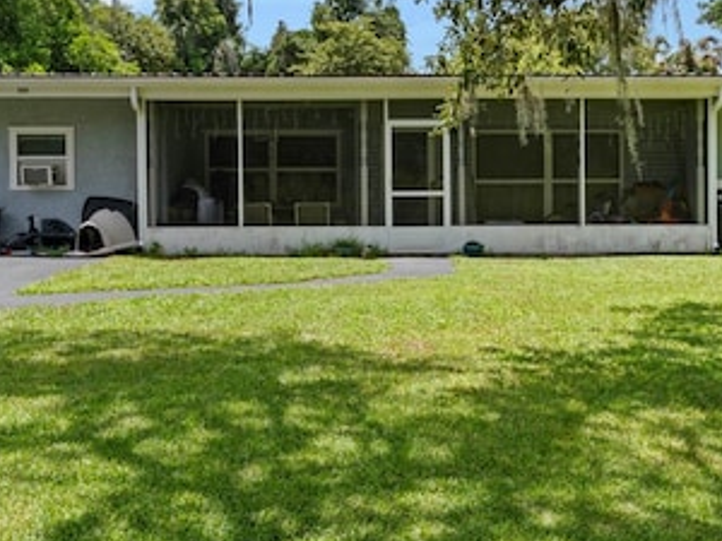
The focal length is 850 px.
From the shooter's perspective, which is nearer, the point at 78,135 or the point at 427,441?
the point at 427,441

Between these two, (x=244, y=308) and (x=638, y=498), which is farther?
(x=244, y=308)

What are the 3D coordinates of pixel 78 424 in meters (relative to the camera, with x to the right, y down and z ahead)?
(-1.40, 0.75, 4.52)

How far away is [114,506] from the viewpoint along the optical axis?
11.3 feet

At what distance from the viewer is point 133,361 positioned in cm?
595

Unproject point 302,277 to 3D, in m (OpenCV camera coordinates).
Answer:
(-0.68, 0.07, 10.34)

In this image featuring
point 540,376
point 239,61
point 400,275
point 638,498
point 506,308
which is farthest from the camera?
point 239,61

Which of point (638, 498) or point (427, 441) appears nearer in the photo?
point (638, 498)

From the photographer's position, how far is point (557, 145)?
13.8m

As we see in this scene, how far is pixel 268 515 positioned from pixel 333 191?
37.7 feet

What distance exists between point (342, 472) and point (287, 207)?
11210 millimetres

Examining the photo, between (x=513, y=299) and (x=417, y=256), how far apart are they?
4.64 metres

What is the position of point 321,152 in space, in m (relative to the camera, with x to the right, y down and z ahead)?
(-0.67, -2.04, 14.68)

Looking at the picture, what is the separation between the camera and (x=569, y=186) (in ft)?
45.0

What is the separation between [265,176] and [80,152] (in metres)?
3.03

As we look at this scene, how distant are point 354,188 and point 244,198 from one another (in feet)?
6.04

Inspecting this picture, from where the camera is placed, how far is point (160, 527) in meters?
3.23

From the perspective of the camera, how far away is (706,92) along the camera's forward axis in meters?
12.4

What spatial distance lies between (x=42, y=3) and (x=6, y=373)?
82.7ft

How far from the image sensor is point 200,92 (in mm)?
13134

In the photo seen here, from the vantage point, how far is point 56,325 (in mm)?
7370

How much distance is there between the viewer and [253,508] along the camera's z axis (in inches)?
133

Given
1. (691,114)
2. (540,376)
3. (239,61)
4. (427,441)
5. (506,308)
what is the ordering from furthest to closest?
(239,61)
(691,114)
(506,308)
(540,376)
(427,441)
